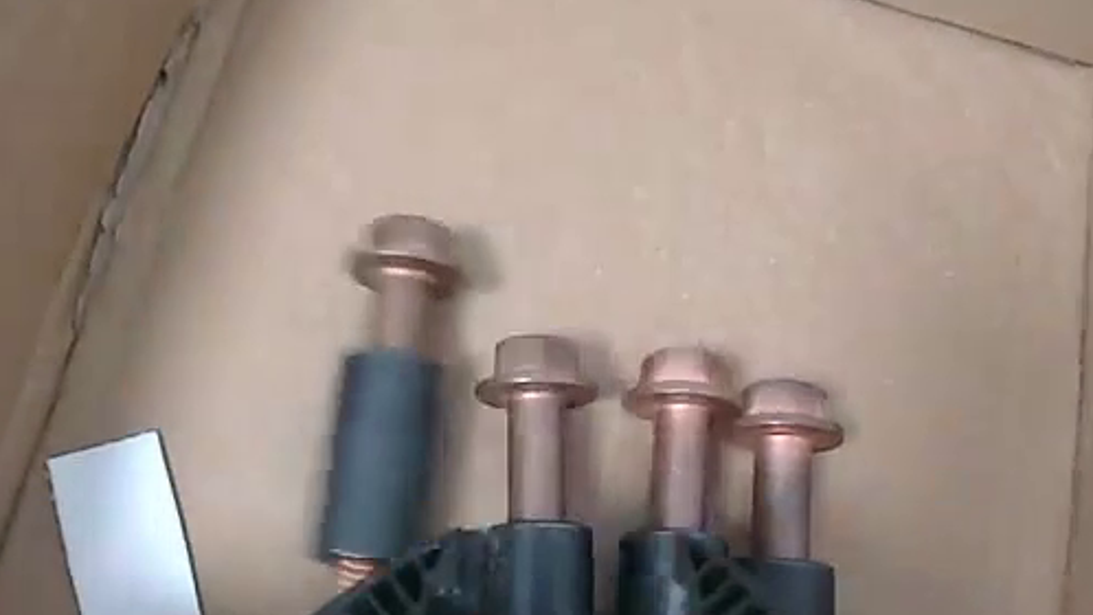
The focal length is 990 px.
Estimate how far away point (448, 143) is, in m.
0.198
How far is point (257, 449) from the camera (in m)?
0.176
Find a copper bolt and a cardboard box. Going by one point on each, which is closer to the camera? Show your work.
Copper bolt: pixel (791, 427), depth ≈ 17.3 cm
Cardboard box: pixel (887, 137), depth ≈ 21.4 cm
Depths: 17.3 < 21.4
Closer: copper bolt
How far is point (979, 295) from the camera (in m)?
0.206
